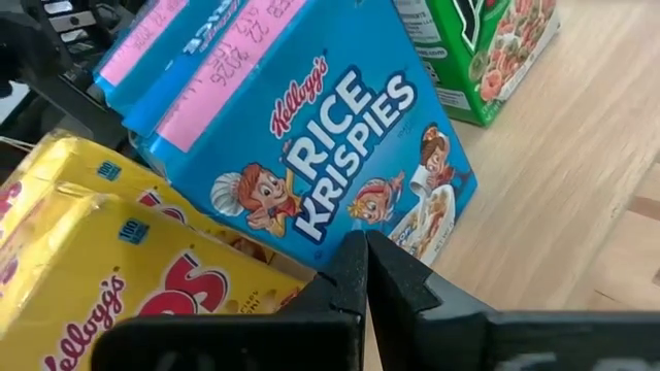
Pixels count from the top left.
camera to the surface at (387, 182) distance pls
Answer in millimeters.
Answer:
Looks like 112 millimeters.
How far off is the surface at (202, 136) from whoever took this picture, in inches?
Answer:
Approximately 2.8 inches.
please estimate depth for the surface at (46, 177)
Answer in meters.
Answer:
Roughly 0.122 meters.
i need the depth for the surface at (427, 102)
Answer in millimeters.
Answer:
That's 111 millimeters.
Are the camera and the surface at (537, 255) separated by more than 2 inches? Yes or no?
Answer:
yes
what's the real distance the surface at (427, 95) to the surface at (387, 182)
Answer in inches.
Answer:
Just about 1.2 inches.
